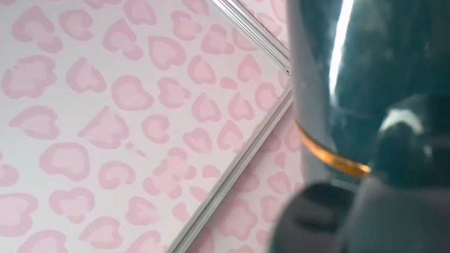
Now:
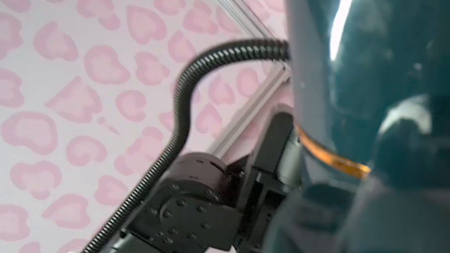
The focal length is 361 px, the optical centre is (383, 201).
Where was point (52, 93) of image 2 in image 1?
[84, 123]
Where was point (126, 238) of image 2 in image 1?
moved
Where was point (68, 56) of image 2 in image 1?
[97, 88]
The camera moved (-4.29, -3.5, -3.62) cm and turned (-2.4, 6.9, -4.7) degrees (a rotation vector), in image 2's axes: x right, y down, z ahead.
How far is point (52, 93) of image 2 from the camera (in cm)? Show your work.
In image 1: (84, 123)
Lens distortion: small, but non-square pixels can throw off triangulation
Depth ≈ 64.4 cm
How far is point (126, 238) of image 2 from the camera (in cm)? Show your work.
In image 1: it moved, so can't triangulate
Depth ≈ 28.2 cm
